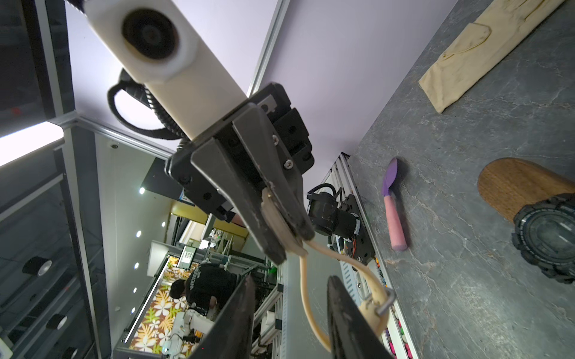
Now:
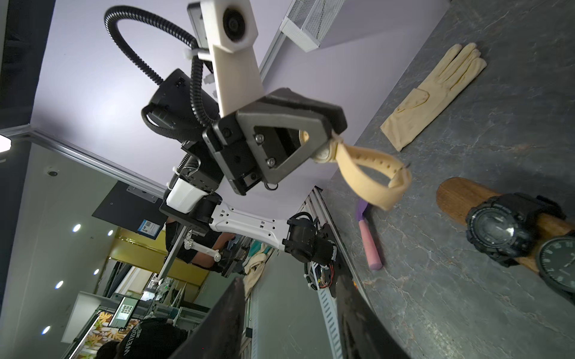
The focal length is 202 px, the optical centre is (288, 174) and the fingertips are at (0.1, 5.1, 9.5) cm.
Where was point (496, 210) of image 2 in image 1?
[562, 214]
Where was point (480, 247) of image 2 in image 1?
[529, 258]
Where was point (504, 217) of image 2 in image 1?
[573, 225]
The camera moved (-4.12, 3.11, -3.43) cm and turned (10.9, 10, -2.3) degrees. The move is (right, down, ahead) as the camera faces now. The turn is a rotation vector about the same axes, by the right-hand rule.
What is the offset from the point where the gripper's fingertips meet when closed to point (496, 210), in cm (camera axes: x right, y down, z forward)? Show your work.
In image 1: (562, 214)
Lens distortion: small
With the camera's turn undone = (562, 214) rotated by (-10.9, -10, 2.3) degrees = (489, 253)
Disparity in y = 253 − 210 = 43 px
Pixels from centre = 253 − 174 = 79 px
Depth = (focal length × move down − pixels from centre × move ahead) / disparity = (202 × 3.11 − 79 × (-3.43)) / 43 = (628.22 − (-270.97)) / 43 = 899.19 / 43 = 20.9 cm
Right of the camera ≈ 21.5 cm
Down from the camera ≈ 3.5 cm
From the fingertips = (right, down, depth) − fingertips = (21.5, 3.5, 20.9) − (0.1, 5.1, 9.5) = (21.4, -1.6, 11.4) cm
Would closing now pinch that exact spot? no
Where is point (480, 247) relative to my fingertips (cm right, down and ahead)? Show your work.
In image 1: (529, 258)
Lens distortion: small
With the camera's turn undone = (529, 258) rotated by (-10.9, -10, 2.3) degrees = (471, 296)
Disparity in y = 296 − 247 = 49 px
Pixels from centre = 296 − 174 = 122 px
Depth = (focal length × move down − pixels from centre × move ahead) / disparity = (202 × 3.11 − 122 × (-3.43)) / 49 = (628.22 − (-418.46)) / 49 = 1046.68 / 49 = 21.4 cm
Right of the camera ≈ 20.3 cm
Down from the camera ≈ 7.2 cm
From the fingertips = (right, down, depth) − fingertips = (20.3, 7.2, 21.4) − (0.1, 5.1, 9.5) = (20.2, 2.1, 11.9) cm
Would closing now pinch that exact spot? no
